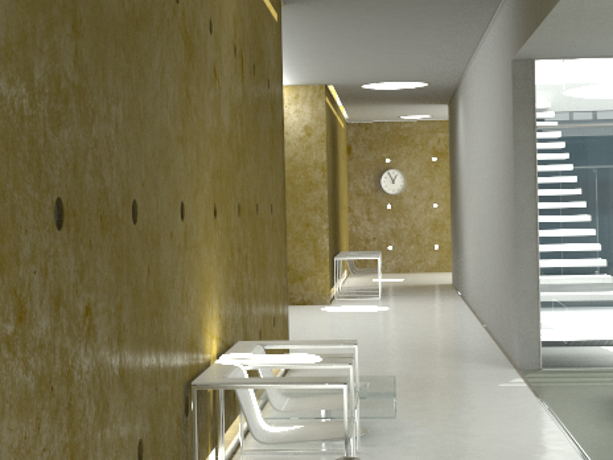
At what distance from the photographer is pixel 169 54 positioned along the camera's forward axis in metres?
5.15

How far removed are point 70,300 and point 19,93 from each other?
725 mm

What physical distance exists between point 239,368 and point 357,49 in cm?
842

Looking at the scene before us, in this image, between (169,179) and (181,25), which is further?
(181,25)

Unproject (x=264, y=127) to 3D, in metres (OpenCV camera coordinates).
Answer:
(-0.32, -0.79, 8.99)

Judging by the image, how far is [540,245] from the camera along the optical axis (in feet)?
33.6

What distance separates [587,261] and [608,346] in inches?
30.1

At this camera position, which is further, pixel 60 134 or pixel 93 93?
pixel 93 93

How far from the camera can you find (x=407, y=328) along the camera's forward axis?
13923 mm

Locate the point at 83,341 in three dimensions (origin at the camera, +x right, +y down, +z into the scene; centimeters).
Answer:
(-69, 35, 363)

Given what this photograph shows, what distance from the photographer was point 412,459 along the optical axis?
22.1ft

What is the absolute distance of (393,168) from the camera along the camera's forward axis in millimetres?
25349

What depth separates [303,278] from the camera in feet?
57.6

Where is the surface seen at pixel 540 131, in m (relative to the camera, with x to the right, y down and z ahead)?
(2.04, -0.86, 10.21)

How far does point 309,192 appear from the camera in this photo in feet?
57.5

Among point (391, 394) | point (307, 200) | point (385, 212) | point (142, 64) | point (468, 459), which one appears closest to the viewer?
point (142, 64)

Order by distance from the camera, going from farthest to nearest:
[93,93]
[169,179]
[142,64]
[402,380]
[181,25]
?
[402,380], [181,25], [169,179], [142,64], [93,93]

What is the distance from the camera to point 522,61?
33.5ft

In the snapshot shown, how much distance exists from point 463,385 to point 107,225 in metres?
5.96

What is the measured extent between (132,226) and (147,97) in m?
0.60

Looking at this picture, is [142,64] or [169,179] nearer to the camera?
[142,64]

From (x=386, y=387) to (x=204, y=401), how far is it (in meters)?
1.88

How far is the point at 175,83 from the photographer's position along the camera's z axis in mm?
5258
